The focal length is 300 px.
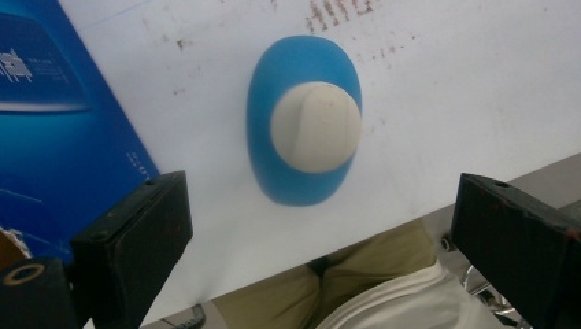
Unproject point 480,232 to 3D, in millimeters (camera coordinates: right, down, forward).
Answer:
(53, 19, 82)

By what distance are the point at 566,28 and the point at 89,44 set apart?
1.527ft

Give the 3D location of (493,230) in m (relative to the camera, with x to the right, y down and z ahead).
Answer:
(0.053, 0.017, 0.077)

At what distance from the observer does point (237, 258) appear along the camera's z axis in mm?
334

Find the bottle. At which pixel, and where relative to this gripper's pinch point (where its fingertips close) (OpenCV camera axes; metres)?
[304, 129], offset (-0.005, -0.019, -0.015)

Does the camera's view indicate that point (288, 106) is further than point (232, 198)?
No

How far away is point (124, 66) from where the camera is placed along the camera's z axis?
10.52 inches

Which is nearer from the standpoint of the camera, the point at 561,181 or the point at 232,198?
the point at 232,198

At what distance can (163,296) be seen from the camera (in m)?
0.34

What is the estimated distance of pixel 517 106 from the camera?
325 millimetres

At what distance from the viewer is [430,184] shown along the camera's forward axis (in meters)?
0.34

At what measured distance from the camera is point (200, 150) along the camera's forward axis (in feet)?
0.97

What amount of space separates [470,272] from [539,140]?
2.904 ft

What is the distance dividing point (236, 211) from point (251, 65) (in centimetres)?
15.0

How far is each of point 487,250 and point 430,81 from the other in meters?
0.27

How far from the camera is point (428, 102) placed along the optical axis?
311 millimetres

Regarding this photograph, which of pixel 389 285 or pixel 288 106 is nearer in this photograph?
pixel 288 106

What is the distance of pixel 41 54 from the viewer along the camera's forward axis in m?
0.20
